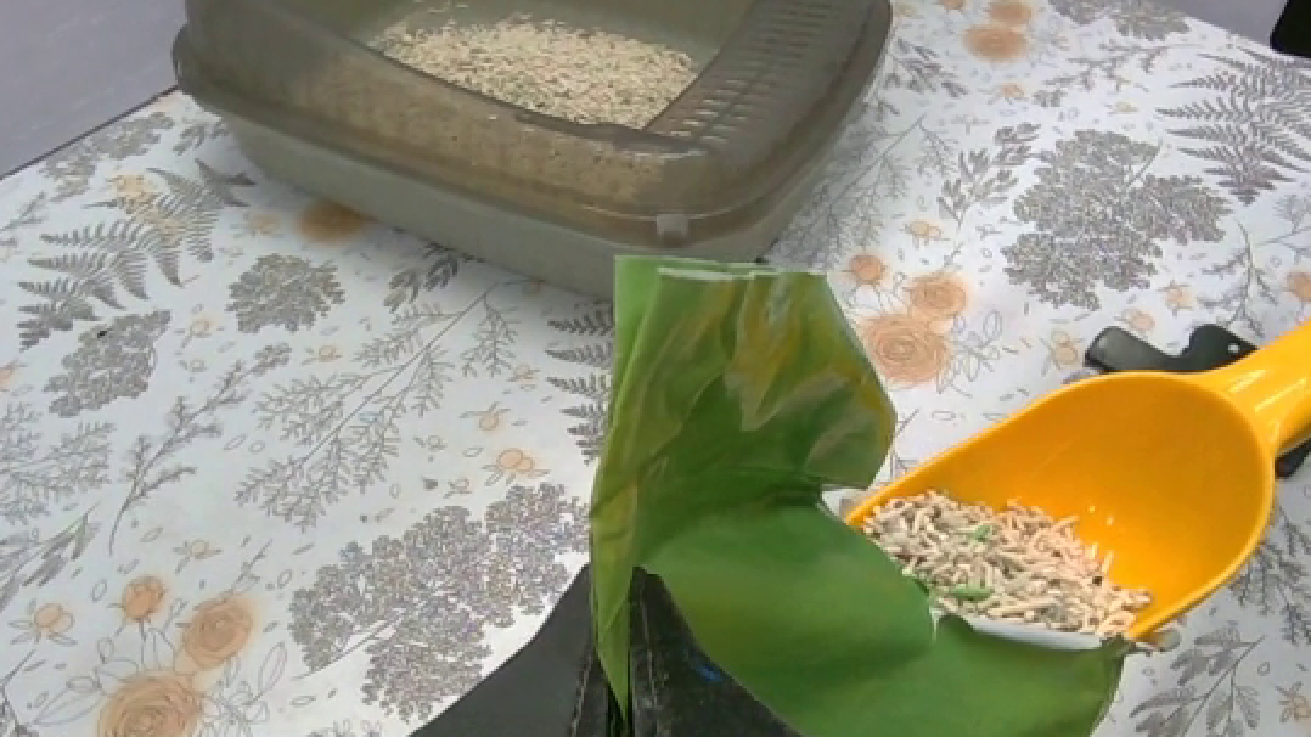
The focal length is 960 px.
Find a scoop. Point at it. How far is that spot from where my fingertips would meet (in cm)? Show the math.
Where the fingertips would meet: pixel (623, 591), depth ≈ 14.9 cm
Scoop: pixel (1156, 460), depth ≈ 23.0 cm
Forward = object depth - fingertip depth = 23.0 - 14.9 = 8.1 cm
Right of the fingertips ≈ 12.8 cm
Down from the fingertips ≈ -2.2 cm
Distance = sqrt(forward^2 + right^2 + down^2) = sqrt(8.1^2 + 12.8^2 + (-2.2)^2) = 15.3 cm
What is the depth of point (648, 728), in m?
0.086
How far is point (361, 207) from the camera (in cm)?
50.9
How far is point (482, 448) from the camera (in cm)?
43.6
